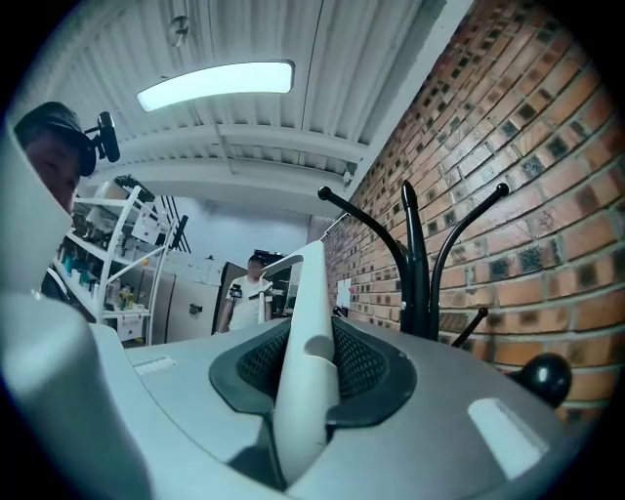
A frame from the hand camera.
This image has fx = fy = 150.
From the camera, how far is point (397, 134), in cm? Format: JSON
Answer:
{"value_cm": 64.0}
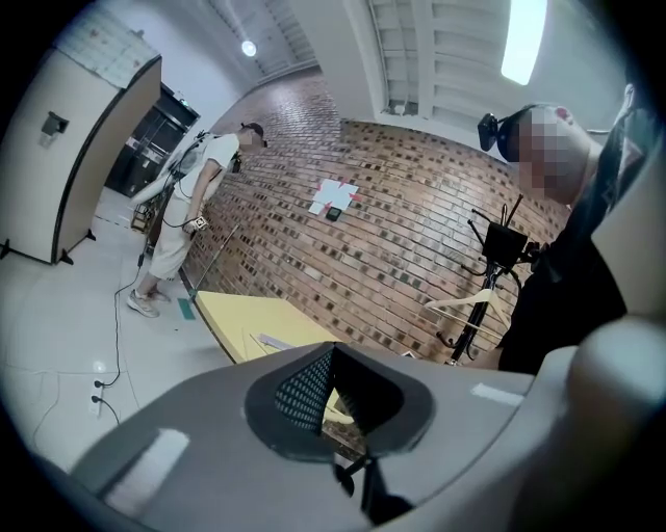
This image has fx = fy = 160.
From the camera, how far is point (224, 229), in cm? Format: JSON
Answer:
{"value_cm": 145.5}
